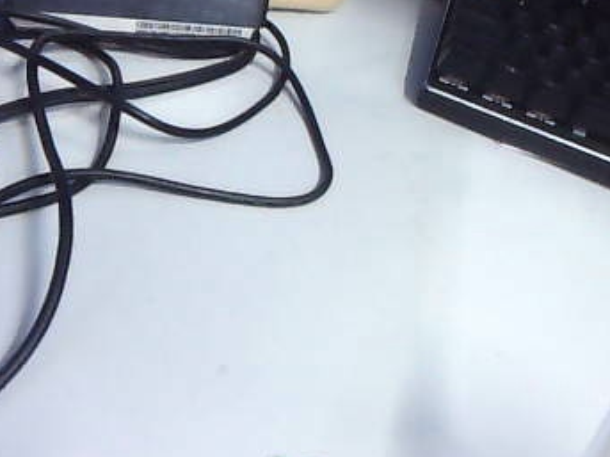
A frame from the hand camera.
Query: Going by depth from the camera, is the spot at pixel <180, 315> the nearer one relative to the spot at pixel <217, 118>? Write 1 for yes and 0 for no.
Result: 1
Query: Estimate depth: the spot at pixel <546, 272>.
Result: Estimated at 34.4 centimeters.
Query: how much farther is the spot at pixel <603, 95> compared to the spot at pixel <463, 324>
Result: Close to 10.0 centimeters.
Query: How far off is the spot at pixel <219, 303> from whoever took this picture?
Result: The camera is 28.1 centimeters from the spot at pixel <219, 303>.
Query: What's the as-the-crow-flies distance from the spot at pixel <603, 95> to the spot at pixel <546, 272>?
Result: About 12.1 centimeters, straight-line.
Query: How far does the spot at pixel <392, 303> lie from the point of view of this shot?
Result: I'd say 30.5 centimeters.
